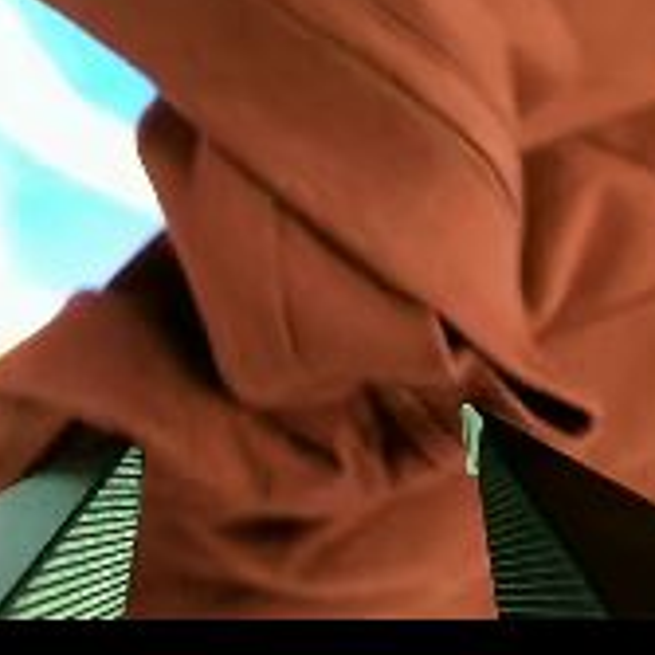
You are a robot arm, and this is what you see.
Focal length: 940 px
Where along the depth axis is the spot at column 598, row 198, counting from the camera? Answer in a sentence.
It's about 23.6cm away.

Give the depth of the spot at column 543, row 186 relative to the camera. Answer in a sentence.
The depth is 23.2cm.

Quick one: depth of the spot at column 598, row 390? Tell me briefly.
Looks like 25.1cm.

